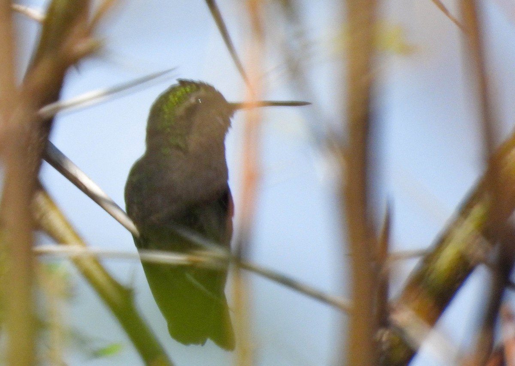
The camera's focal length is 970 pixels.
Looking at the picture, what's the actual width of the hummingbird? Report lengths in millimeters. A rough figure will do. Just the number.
27
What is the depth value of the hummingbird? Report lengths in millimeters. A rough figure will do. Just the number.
245
